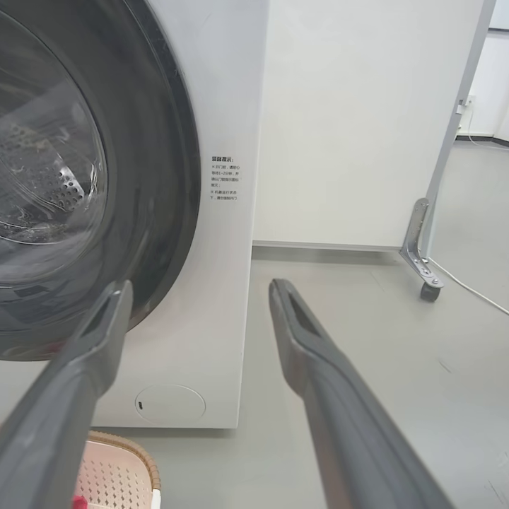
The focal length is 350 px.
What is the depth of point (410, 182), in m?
0.939
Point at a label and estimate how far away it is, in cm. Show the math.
Position in the image: (227, 170)
Edges: (224, 202), (227, 155)
Size in the image = sqrt((227 - 224)^2 + (202 - 155)^2) = 47 px
True size ≈ 4.7 cm
Distance from the camera = focal length * true size / size in the image = 350 * 4.7 / 47 = 35.0 cm
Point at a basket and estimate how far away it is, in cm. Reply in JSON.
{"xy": [116, 485], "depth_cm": 44.6}
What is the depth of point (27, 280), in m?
0.419
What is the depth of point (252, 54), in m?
0.307
